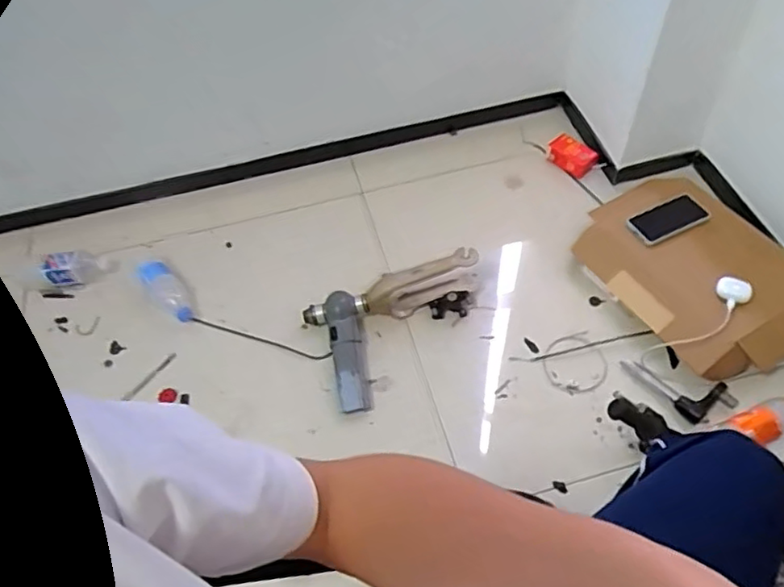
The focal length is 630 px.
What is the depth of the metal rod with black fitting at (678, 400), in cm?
116.0
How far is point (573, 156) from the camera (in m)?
1.504
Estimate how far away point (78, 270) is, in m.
1.318
